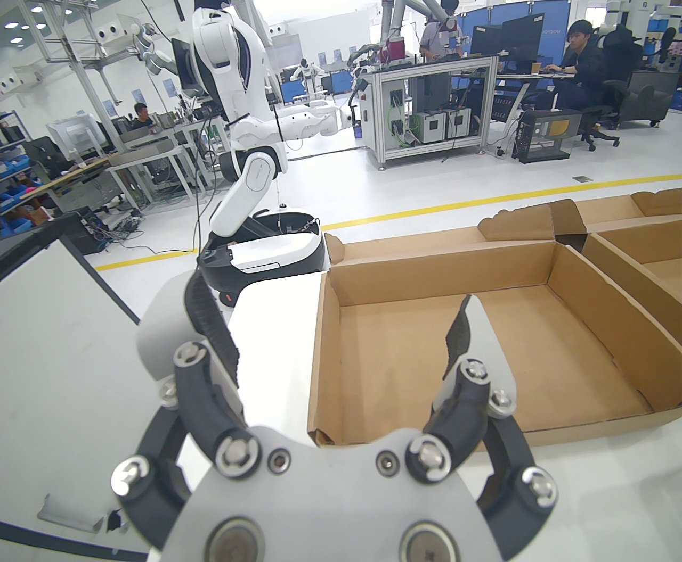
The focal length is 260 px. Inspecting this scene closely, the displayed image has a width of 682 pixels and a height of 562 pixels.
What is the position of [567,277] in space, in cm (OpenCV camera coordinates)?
(30.0, -1.0, 31.0)

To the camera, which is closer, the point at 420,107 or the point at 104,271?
the point at 104,271

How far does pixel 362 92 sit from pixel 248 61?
2312mm

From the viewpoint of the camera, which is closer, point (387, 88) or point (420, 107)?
point (387, 88)

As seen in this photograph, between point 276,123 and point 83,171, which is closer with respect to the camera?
point 276,123

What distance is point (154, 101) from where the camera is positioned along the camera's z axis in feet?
13.276

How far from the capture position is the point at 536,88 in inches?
103.43

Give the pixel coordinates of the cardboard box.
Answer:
[533, 341]

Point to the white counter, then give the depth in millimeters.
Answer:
(277, 341), 361 millimeters

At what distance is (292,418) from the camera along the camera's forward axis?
28.0cm

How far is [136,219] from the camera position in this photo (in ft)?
9.606

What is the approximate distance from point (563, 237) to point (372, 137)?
285.4 cm

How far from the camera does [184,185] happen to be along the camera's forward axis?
118.52 inches

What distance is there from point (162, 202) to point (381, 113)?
2.853m

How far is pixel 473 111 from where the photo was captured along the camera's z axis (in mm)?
2690

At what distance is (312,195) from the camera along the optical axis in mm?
2594

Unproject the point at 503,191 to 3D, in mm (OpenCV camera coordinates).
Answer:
(1407, -765, 2042)

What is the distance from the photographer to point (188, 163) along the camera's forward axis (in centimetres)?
307.8

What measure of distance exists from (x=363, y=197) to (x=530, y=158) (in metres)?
1.694

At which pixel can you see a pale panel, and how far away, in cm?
(64, 346), 36.3 cm
